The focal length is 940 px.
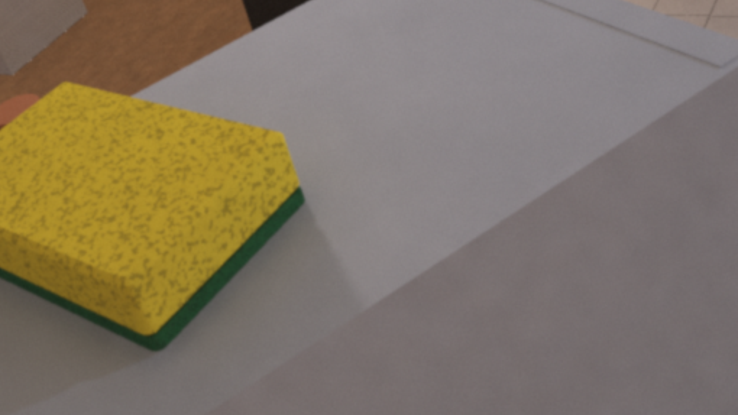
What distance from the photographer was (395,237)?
276 millimetres

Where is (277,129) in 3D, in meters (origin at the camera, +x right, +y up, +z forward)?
(-0.033, 0.028, 0.334)

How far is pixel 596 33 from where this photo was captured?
336 mm

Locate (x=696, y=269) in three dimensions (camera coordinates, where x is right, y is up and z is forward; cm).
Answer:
(11.6, -2.2, 34.4)

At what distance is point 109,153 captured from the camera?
29.2 cm

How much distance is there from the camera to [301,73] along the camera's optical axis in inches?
14.22

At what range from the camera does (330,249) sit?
0.278 m

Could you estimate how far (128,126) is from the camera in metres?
0.303

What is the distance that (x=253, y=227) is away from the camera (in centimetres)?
27.9

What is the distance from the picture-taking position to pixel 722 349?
382 millimetres

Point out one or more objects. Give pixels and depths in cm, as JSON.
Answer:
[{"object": "sponge", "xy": [117, 207], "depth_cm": 26.9}]
